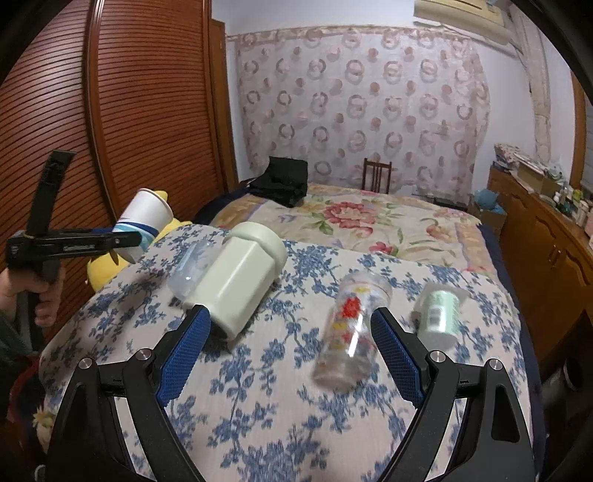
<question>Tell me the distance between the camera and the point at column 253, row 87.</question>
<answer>175.3 cm.</answer>
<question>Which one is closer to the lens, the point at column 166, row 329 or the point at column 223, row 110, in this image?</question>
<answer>The point at column 166, row 329.</answer>
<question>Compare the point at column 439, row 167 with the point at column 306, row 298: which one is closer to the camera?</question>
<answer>The point at column 306, row 298.</answer>
